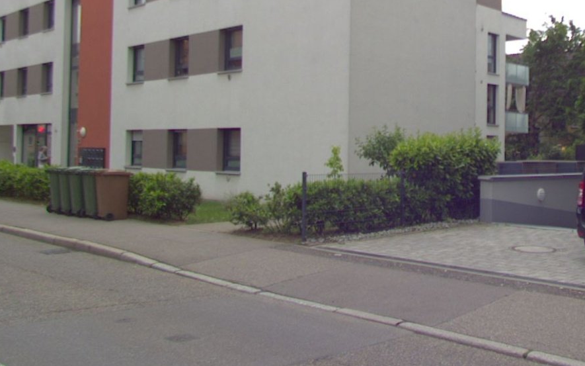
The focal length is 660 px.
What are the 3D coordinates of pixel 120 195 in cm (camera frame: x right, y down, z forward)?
(-355, 23, 1500)

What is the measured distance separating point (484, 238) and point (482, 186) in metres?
2.24

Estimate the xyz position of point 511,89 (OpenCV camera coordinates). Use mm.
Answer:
(12411, -5087, 35844)

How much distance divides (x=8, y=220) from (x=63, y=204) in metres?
1.13

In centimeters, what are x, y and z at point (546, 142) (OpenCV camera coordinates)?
(1590, -239, 3934)

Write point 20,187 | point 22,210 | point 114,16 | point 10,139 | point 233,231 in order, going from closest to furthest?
point 233,231
point 22,210
point 20,187
point 114,16
point 10,139

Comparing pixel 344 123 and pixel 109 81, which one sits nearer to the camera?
pixel 344 123

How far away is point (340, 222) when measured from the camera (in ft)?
38.7

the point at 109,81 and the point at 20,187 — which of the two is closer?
the point at 20,187

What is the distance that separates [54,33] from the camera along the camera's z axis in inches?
1229

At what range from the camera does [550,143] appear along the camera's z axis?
3918 cm

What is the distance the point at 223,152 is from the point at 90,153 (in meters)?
8.97

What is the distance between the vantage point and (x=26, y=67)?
33.6 m

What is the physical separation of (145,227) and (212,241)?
118 inches

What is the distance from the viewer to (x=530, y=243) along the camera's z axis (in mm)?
10658

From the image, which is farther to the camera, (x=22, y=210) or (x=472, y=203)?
(x=22, y=210)

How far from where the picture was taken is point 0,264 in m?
10.3

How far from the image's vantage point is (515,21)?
35924 mm

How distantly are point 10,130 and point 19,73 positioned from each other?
5.95m

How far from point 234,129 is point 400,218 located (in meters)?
8.56

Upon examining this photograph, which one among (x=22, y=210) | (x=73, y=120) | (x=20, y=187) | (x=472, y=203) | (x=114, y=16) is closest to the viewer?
(x=472, y=203)

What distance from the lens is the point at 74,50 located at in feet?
99.6

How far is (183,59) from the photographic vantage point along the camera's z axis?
24.1m
